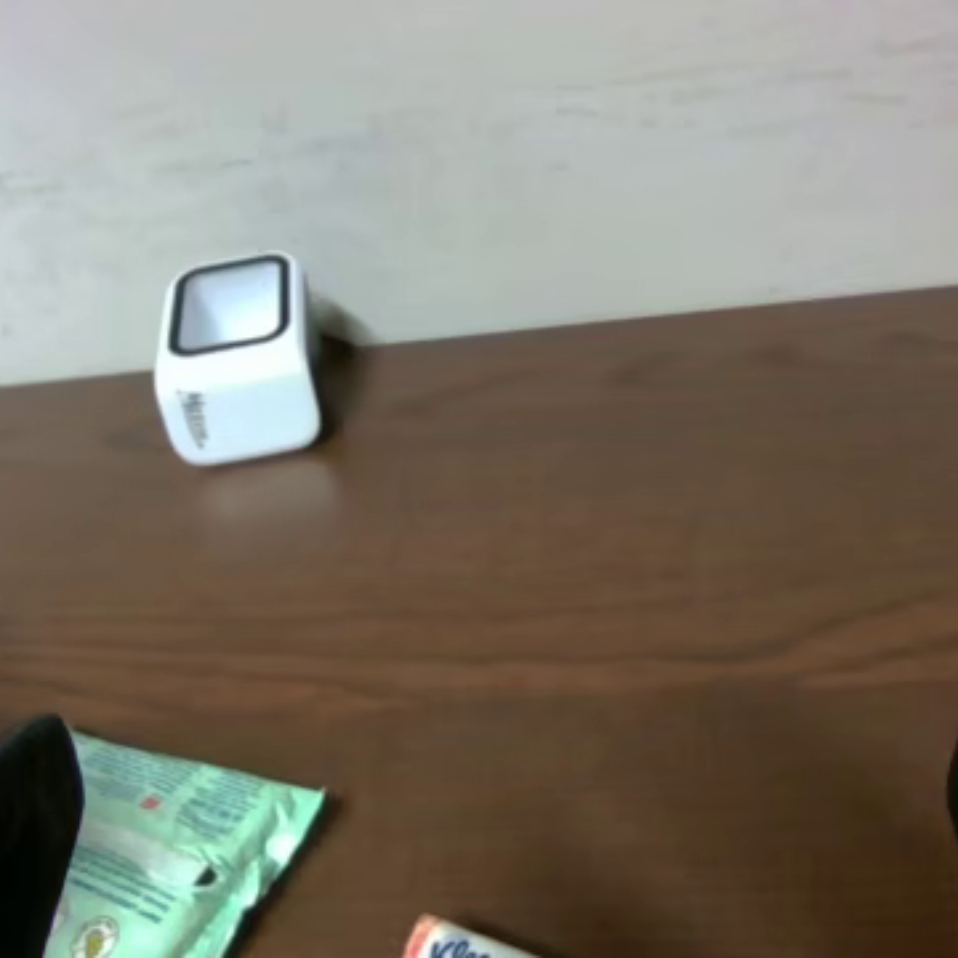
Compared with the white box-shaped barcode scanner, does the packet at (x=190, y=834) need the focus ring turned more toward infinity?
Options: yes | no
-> no
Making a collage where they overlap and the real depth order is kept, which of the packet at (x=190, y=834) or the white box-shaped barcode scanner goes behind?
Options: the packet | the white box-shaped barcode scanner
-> the white box-shaped barcode scanner
